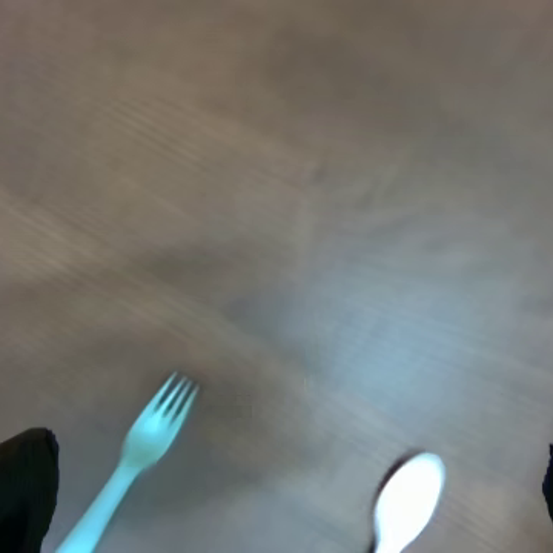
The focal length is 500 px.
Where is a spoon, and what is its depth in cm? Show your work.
Position in the image: (407, 498)
Endpoints: (378, 494), (432, 512)
Apparent size = √((432 - 378)² + (512 - 494)²) = 57 px
Actual size ≈ 3.6 cm
Distance = focal length · actual size / apparent size = 500 · 3.6 / 57 = 31.6 cm
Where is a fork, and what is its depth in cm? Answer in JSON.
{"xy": [158, 423], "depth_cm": 29.8}
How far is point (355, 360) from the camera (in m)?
0.32
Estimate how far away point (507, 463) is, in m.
0.32
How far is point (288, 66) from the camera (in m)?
0.34
